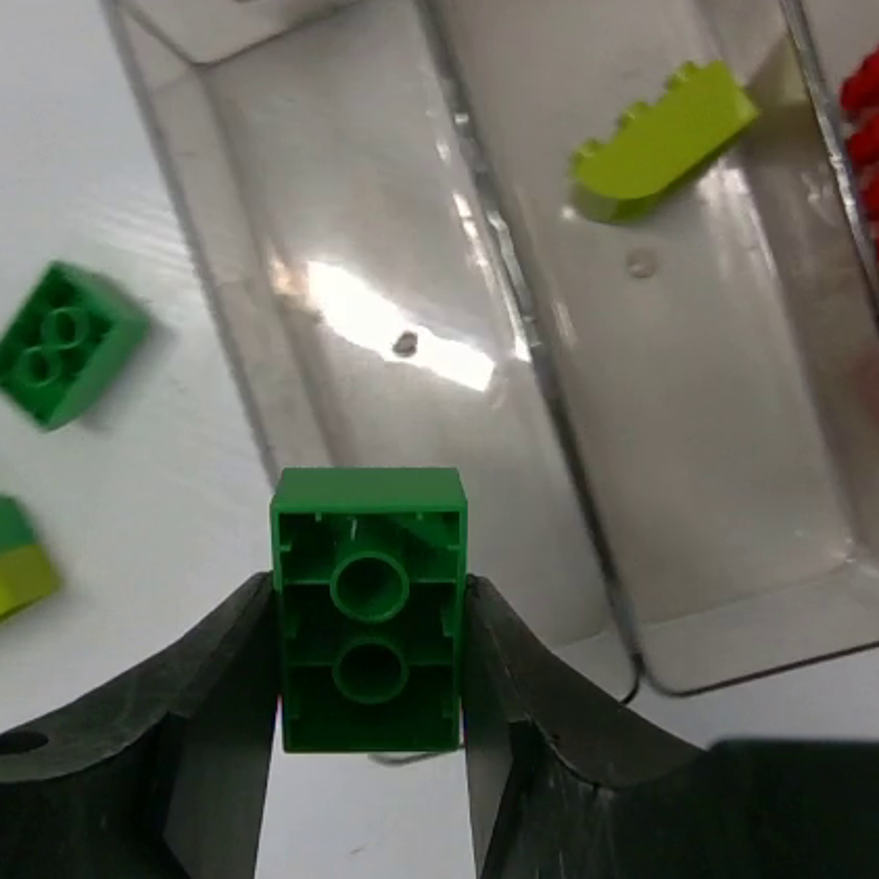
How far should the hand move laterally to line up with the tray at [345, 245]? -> Centering the tool tip on the tray at [345, 245] calls for a sideways translation of 14 mm to the left.
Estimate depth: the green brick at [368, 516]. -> Measured from the camera, the green brick at [368, 516] is 137 mm away.
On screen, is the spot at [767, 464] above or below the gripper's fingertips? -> The spot at [767, 464] appears above the gripper's fingertips in the photo.
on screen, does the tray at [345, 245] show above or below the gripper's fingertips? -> The tray at [345, 245] appears above the gripper's fingertips in the 2D image.
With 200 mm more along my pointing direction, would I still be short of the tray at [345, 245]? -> no
